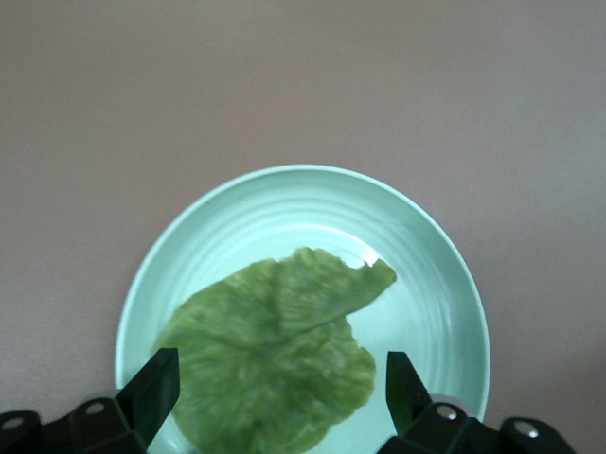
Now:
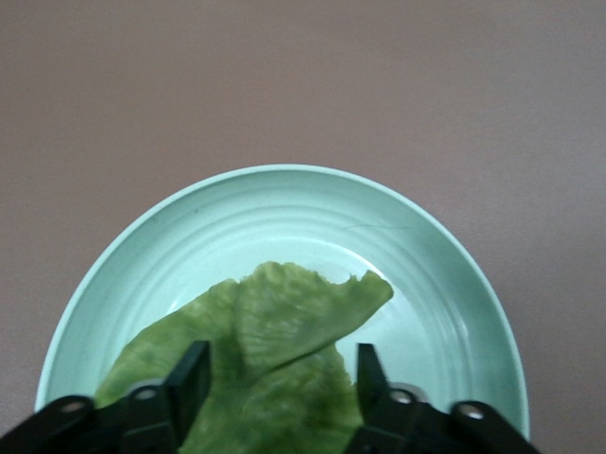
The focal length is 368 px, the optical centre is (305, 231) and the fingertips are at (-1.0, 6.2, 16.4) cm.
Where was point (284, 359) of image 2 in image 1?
[312, 325]
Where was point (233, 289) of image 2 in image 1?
[273, 267]
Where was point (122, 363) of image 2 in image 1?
[178, 320]
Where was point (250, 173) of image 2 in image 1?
[288, 170]
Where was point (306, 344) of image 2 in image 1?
[331, 314]
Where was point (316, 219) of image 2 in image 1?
[337, 212]
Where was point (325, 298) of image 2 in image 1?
[345, 279]
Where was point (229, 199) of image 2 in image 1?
[268, 189]
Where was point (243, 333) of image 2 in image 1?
[282, 302]
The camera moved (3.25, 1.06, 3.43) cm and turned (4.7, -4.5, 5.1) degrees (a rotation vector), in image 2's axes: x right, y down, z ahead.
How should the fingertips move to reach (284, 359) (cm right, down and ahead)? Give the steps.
In image 1: (312, 325)
Lens distortion: small
With the camera's turn undone = (312, 325) rotated by (-4.7, 4.5, -5.1) degrees = (352, 356)
Parallax in x = 352 - 284 = 68 px
Pixels from centre = 352 - 305 = 47 px
Depth = (focal length · move right - pixels from centre · move ahead) / parallax = (368 · 3.25 - 47 · 3.43) / 68 = (1196 - 161.21) / 68 = 1034.79 / 68 = 15.2 cm
Right of the camera = (x - centre x) · depth / focal length = (284 - 305) · 15.2 / 368 = -0.9 cm
Down from the camera = (y - centre y) · depth / focal length = (359 - 231) · 15.2 / 368 = 5.3 cm
Offset = (right, down, depth) - fingertips = (-0.9, 5.3, 15.2) - (-1.0, 6.2, 16.4) = (0.1, -0.9, -1.2) cm
If I closed now, would that point be between the fingertips? yes
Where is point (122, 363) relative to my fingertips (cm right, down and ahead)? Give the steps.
In image 1: (178, 320)
Lens distortion: small
With the camera's turn undone = (178, 320) rotated by (-4.7, 4.5, -5.1) degrees = (217, 360)
Parallax in x = 217 - 122 = 95 px
Pixels from centre = 217 - 305 = -88 px
Depth = (focal length · move right - pixels from centre · move ahead) / parallax = (368 · 3.25 - (-88) · 3.43) / 95 = (1196 - (-301.84)) / 95 = 1497.84 / 95 = 15.8 cm
Right of the camera ≈ -8.0 cm
Down from the camera ≈ 5.8 cm
Offset = (right, down, depth) - fingertips = (-8.0, 5.8, 15.8) - (-1.0, 6.2, 16.4) = (-7.0, -0.4, -0.6) cm
If I closed now, would that point be between the fingertips? no
